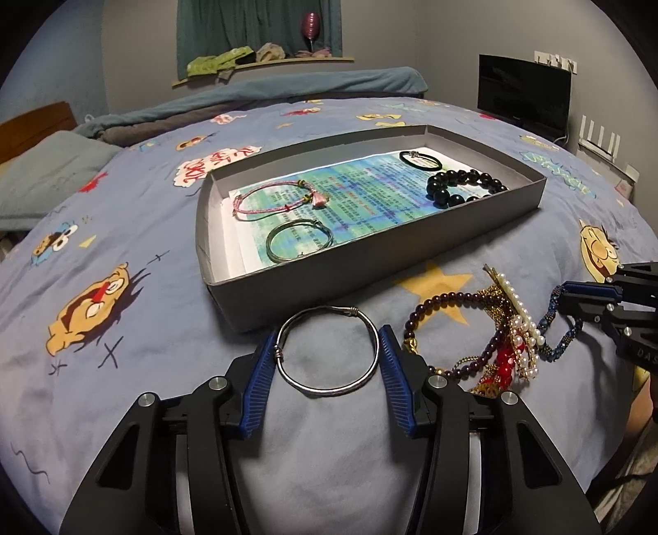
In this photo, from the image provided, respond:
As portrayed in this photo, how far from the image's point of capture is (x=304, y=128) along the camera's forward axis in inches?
18.58

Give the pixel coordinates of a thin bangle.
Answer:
[297,244]

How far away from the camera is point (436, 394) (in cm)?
7.0

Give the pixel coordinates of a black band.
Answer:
[419,161]

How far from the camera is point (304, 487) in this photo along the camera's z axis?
0.242ft

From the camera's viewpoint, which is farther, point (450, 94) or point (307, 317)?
point (450, 94)

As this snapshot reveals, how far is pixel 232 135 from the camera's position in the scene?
0.511 meters

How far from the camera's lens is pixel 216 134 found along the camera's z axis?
551mm

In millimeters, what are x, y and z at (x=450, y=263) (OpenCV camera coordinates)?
(77, -6, 148)

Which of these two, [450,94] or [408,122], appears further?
[450,94]

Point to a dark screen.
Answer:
(524,95)

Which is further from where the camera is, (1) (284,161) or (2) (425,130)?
(2) (425,130)

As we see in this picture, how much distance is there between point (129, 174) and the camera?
1.292 ft

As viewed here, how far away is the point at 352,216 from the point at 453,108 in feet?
3.335

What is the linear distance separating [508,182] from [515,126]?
29.39 inches

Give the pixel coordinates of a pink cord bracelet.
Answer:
(267,202)

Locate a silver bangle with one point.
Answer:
(329,392)

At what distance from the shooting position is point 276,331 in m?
0.117

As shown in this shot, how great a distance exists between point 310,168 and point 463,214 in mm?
190

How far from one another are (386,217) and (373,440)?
0.152m

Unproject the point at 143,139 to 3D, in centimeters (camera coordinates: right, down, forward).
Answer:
(-80.8, -57.8, 76.7)

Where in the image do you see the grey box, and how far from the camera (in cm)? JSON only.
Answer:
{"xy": [370, 263], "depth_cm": 12.7}

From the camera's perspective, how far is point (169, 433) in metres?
0.057
